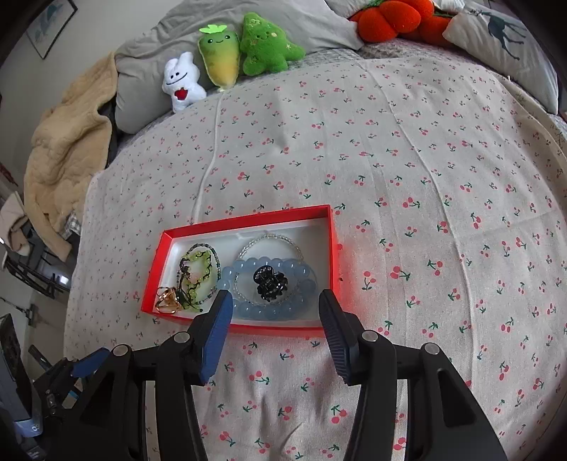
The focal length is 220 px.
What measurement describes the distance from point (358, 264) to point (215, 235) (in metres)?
0.14

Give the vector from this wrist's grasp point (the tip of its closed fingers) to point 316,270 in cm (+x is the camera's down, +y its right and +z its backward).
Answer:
(-1.4, 2.7, -2.8)

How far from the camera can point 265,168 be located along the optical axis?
0.862ft

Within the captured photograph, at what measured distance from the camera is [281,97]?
1.015ft

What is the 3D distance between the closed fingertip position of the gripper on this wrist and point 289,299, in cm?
2.7

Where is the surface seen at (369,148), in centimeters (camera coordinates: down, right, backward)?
(-11.5, 11.5, -23.9)

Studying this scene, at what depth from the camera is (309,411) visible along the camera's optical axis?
13.6cm

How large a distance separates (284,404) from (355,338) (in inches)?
4.97

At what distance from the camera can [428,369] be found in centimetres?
5.0

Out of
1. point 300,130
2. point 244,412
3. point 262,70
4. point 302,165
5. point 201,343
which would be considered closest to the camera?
point 201,343

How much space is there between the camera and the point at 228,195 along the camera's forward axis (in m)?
0.27

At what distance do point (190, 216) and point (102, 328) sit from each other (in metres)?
0.25

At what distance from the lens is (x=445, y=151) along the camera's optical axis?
19.5 cm

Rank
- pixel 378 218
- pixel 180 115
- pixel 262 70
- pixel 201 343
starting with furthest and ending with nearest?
pixel 262 70, pixel 180 115, pixel 378 218, pixel 201 343

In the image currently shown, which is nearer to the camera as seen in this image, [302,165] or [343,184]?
[343,184]

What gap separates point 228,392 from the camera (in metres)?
0.17

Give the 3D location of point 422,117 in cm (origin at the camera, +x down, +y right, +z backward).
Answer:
(-17.9, 21.1, -23.0)

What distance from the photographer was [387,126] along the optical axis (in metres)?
0.25

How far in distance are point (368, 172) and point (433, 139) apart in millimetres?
121

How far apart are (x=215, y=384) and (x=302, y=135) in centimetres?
32.1

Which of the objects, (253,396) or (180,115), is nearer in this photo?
(253,396)

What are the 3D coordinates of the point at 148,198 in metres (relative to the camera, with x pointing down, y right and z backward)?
(-0.079, -0.243, -0.354)

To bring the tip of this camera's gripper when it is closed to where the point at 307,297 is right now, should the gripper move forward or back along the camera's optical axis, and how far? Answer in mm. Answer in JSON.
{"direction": "forward", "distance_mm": 20}

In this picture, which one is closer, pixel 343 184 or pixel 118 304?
pixel 343 184

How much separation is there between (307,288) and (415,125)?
27.1 cm

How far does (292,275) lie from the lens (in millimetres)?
160

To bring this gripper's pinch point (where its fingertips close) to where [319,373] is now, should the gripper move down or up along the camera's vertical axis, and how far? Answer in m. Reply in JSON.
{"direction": "down", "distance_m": 0.071}
